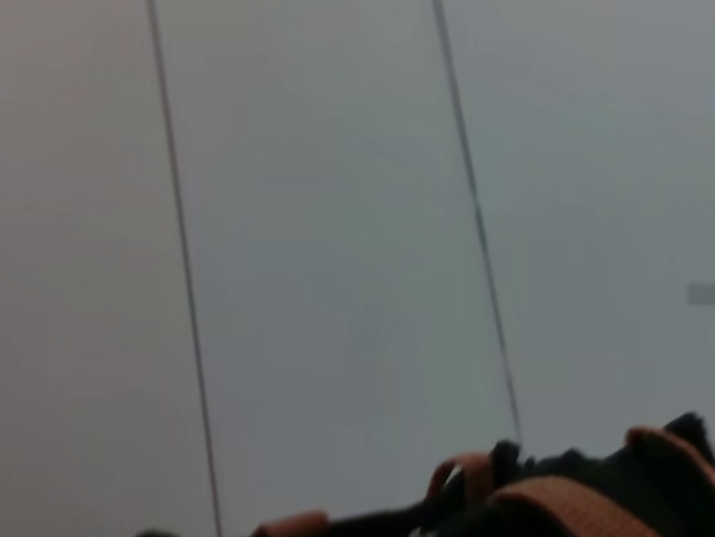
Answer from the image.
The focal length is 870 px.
From where the picture was taken, the surface at (548, 392) is about 93.0 centimeters away.
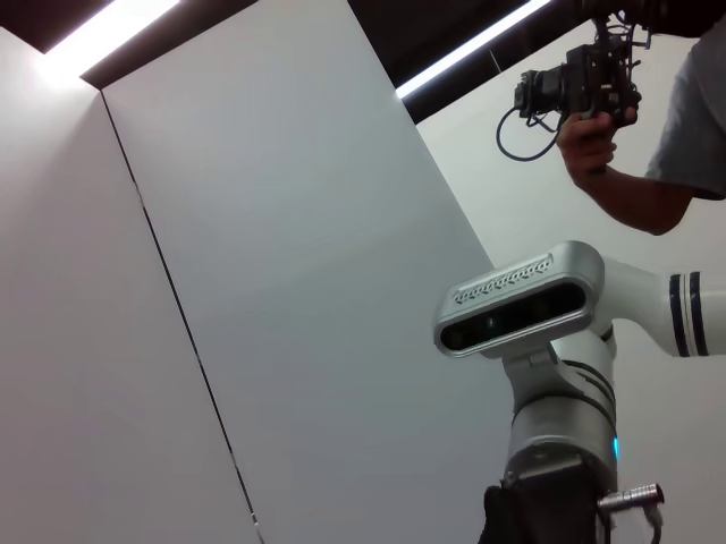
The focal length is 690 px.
From where the picture was taken, the surface at (433, 433) is about 88.3 centimeters away.
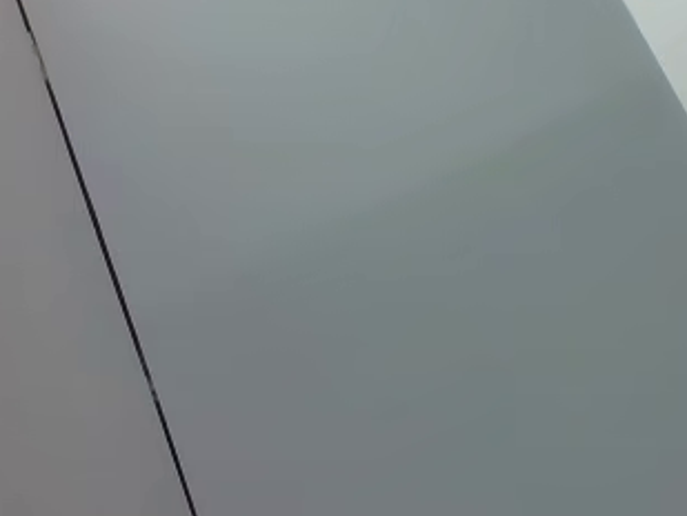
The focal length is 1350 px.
From where the picture was taken, the surface at (190, 408) is about 103.0 centimeters away.
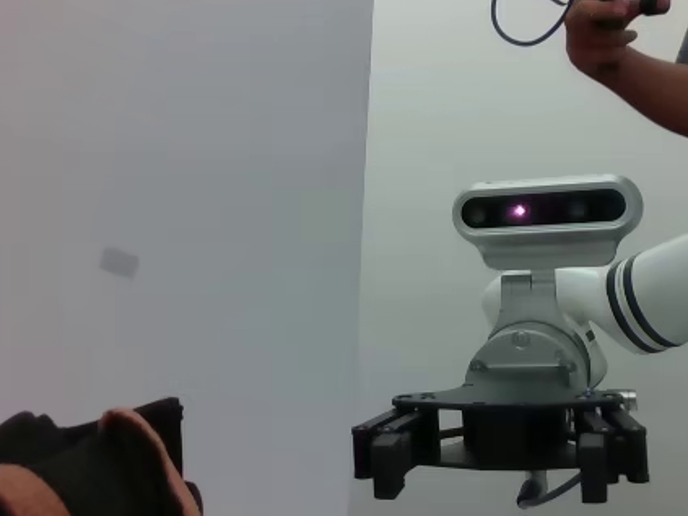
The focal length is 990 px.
From where the picture was taken, the surface at (236, 342) is about 88.4 centimeters away.
